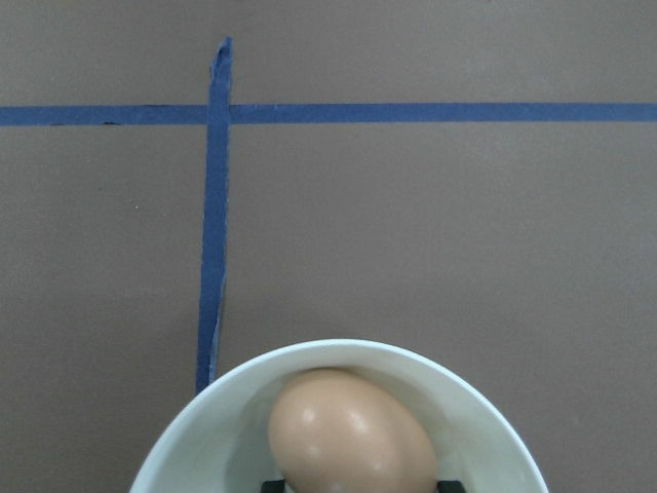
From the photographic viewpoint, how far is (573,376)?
0.629 feet

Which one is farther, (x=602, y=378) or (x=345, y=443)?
(x=602, y=378)

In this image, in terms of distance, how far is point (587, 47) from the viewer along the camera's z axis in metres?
0.24

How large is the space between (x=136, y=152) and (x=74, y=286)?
6.3cm

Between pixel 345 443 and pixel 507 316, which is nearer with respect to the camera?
pixel 345 443

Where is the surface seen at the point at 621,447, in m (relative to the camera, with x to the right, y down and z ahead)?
(0.114, 0.077, 0.185)

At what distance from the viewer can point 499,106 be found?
22.6 centimetres

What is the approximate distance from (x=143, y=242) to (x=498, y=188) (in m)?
0.16

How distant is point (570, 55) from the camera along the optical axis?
23.7cm

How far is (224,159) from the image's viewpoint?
0.21 meters

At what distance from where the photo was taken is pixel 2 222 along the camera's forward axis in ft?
0.65

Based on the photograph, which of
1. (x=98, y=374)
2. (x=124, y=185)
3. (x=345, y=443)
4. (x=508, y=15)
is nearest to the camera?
(x=345, y=443)

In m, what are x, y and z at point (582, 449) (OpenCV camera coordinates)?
(0.098, 0.077, 0.184)

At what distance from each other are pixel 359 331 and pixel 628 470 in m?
0.12

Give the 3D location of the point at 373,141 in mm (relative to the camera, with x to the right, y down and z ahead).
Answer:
(20, -49, 217)

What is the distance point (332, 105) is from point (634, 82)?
0.494 feet

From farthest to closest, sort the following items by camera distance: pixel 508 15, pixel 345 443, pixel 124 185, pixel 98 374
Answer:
1. pixel 508 15
2. pixel 124 185
3. pixel 98 374
4. pixel 345 443

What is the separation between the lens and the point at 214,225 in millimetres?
202

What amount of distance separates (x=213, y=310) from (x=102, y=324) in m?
0.04

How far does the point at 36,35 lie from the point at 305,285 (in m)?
0.17

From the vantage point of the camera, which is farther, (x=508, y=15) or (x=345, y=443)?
(x=508, y=15)

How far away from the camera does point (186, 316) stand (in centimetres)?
19.0

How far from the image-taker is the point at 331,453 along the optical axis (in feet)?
0.48
